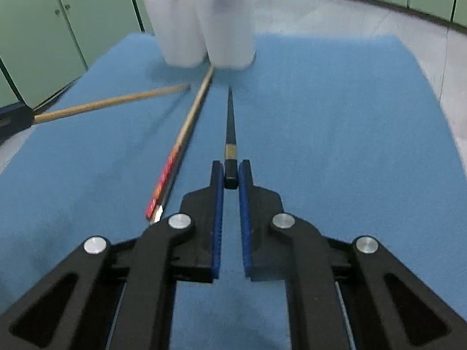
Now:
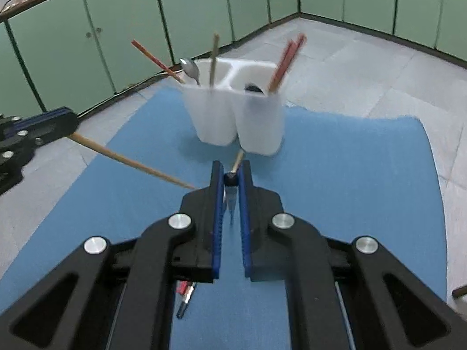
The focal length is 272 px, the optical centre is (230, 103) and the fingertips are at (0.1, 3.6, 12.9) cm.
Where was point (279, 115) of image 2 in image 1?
[247, 18]
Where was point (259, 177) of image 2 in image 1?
[234, 91]
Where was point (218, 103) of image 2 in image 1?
[183, 13]
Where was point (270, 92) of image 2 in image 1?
out of view
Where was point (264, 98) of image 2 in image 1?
out of view
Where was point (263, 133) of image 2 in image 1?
[233, 40]
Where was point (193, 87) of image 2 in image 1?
out of view
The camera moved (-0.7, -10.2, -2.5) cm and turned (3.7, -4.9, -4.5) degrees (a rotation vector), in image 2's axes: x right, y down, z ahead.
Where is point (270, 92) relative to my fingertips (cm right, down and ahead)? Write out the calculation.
In image 1: out of view, so can't triangulate
Depth ≈ 33.7 cm
Right of the camera = (x - centre x) * depth / focal length = (270 - 230) * 33.7 / 272 = 5.0 cm
Down from the camera = (y - centre y) * depth / focal length = (92 - 103) * 33.7 / 272 = -1.4 cm
Offset = (right, down, depth) - fingertips = (5.0, -1.4, 33.7) - (0.1, 3.6, 12.9) = (4.9, -5.0, 20.8) cm
If I closed now, would that point be between the fingertips? no
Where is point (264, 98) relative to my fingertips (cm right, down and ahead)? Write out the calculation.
In image 1: out of view, so can't triangulate
Depth ≈ 34.1 cm
Right of the camera ≈ 4.4 cm
Down from the camera ≈ -0.7 cm
Offset = (right, down, depth) - fingertips = (4.4, -0.7, 34.1) - (0.1, 3.6, 12.9) = (4.3, -4.3, 21.2) cm
If I closed now, would that point be between the fingertips? no
